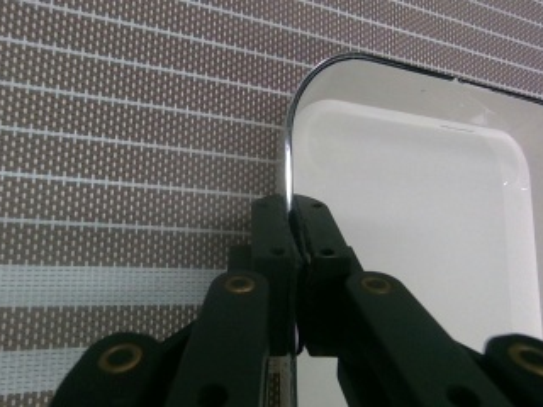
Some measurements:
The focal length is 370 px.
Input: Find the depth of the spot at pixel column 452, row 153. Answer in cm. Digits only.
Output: 16.7
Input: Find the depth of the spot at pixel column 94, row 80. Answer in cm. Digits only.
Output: 10.8
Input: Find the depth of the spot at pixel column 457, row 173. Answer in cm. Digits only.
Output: 16.7
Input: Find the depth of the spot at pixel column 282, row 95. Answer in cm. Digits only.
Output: 13.3
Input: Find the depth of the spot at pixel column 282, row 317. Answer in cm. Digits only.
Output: 8.1
